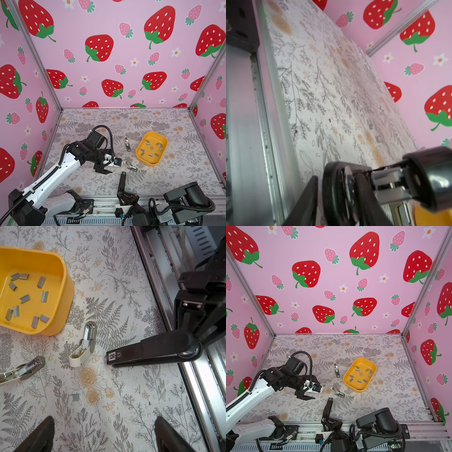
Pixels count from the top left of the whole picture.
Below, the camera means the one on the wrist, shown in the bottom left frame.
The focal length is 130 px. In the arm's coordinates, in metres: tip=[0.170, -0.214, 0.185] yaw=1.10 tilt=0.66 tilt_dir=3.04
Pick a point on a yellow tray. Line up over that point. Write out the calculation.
Yellow tray: at (68, 293)
Going straight down, the gripper lands at: (128, 387)
Gap right in the picture ~ -0.119 m
Gap up in the picture ~ 0.186 m
Picture right, in the arm's axes = (cos(yaw), sin(yaw)) = (cos(1.10), sin(1.10)) = (0.454, 0.891)
Picture up, in the arm's axes = (-sin(yaw), cos(yaw)) = (-0.891, 0.454)
Move = gap right * picture right + gap up * picture up = -0.119 * (0.454, 0.891) + 0.186 * (-0.891, 0.454) = (-0.220, -0.022) m
Target = tip + move = (0.170, -0.214) + (-0.220, -0.022) = (-0.050, -0.236) m
Distance to move = sqrt((-0.220)**2 + (-0.022)**2) = 0.221 m
Already lined up (within 0.02 m)? 0.221 >= 0.02, so no
